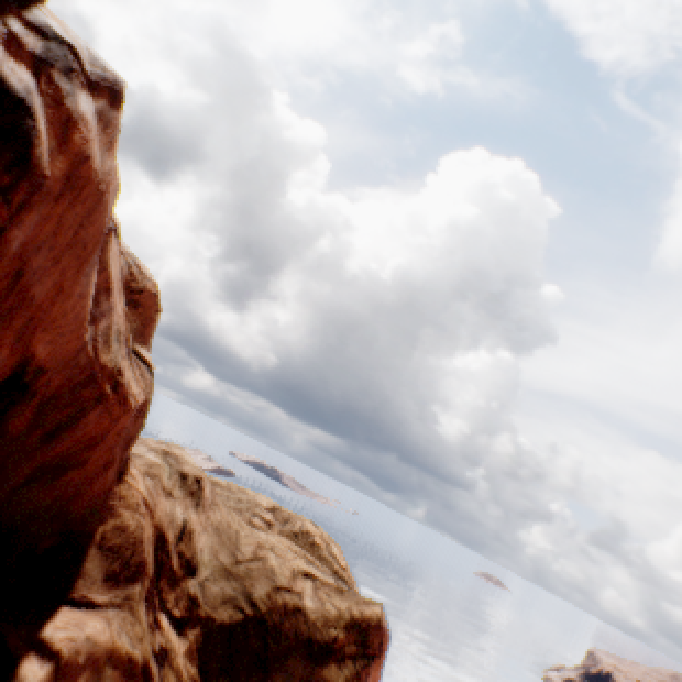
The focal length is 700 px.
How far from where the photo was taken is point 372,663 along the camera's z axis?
46.2 feet

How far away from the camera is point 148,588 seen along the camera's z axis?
1141 cm

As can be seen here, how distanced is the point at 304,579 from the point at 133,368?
241 inches

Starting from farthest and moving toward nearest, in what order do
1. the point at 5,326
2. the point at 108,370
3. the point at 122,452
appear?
the point at 122,452 > the point at 108,370 > the point at 5,326

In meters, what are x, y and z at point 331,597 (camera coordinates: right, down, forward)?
(-0.22, 5.33, 14.72)

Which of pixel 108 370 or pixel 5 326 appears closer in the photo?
pixel 5 326

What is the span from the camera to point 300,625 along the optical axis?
13.6 m

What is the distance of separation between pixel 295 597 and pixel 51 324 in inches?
332

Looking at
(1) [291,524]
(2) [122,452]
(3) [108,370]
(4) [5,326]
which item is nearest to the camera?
(4) [5,326]

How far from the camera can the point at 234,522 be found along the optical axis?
16.4 metres

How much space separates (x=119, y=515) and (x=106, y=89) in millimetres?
6192

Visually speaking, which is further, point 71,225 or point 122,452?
point 122,452

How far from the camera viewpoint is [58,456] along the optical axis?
917cm

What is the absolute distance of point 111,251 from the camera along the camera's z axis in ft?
33.3

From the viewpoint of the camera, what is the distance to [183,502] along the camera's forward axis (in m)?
15.1

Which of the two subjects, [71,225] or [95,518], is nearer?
[71,225]

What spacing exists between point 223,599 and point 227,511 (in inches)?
128

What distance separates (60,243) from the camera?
7163 mm

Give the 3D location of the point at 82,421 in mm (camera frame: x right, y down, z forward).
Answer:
(-3352, 1037, 9100)

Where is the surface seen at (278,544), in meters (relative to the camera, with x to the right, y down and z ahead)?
(-1.53, 4.91, 17.05)

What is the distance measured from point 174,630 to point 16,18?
954 cm

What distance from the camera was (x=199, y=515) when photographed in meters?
15.2

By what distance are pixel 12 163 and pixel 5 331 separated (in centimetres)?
197
